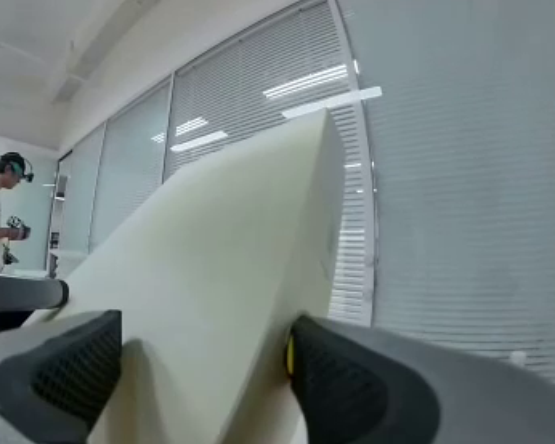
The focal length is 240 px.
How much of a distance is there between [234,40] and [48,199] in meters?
3.862

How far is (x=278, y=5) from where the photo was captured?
1.042m

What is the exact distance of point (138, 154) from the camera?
1.524 metres

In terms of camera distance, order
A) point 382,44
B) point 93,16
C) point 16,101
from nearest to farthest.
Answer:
point 382,44 → point 93,16 → point 16,101

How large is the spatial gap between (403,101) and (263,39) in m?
0.804

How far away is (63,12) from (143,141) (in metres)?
2.184

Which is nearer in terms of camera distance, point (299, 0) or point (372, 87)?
point (372, 87)

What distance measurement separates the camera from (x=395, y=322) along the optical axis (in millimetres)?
768

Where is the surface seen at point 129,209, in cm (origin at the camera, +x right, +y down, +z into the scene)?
(-103.9, -7.7, 149.8)

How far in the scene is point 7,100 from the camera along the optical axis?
2.054m

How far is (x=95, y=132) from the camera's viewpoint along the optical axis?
2074 mm

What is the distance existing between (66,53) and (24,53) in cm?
60.0

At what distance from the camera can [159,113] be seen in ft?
4.817

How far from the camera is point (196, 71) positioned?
4.389 feet

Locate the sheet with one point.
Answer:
[228, 274]

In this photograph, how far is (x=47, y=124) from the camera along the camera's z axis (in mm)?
2721

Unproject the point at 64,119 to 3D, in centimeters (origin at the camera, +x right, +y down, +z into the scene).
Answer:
(-369.7, -184.4, 297.0)

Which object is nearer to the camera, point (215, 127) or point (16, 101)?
point (215, 127)
